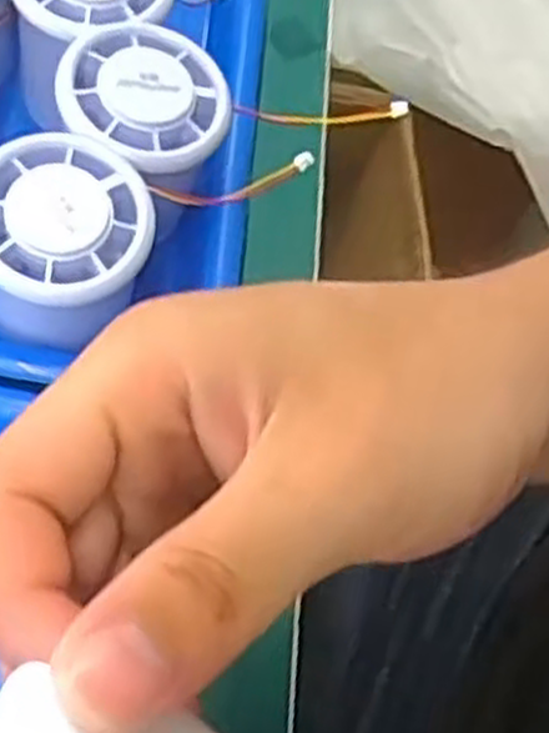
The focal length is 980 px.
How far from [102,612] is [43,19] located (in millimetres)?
244

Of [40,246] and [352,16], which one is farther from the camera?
[352,16]

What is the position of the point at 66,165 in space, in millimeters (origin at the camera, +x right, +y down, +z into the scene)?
(-63, -60, 296)

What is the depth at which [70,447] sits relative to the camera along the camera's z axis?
0.569ft

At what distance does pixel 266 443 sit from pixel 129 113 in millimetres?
171

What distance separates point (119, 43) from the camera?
32.7 cm

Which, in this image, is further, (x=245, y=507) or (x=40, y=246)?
(x=40, y=246)

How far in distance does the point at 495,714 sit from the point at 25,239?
237 millimetres

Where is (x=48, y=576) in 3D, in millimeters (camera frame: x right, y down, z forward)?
(-40, 37, 166)

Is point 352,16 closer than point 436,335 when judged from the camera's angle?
No

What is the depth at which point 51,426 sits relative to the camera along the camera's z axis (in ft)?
0.570

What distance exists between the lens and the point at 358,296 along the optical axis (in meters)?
0.193

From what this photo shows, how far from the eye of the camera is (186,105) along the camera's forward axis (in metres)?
0.322

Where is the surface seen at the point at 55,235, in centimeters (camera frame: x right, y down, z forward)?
(-6.5, -3.8, 28.5)

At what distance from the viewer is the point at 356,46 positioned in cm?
83.1

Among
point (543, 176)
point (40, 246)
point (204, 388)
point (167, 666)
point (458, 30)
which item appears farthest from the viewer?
point (458, 30)

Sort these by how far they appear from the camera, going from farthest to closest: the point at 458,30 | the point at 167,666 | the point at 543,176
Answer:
the point at 458,30, the point at 543,176, the point at 167,666

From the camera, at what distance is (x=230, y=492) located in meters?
0.172

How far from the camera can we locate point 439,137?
0.857m

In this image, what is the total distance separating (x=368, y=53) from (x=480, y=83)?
92 millimetres

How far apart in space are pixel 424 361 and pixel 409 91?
2.272 feet

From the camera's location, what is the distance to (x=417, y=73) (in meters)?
0.826

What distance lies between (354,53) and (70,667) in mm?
758
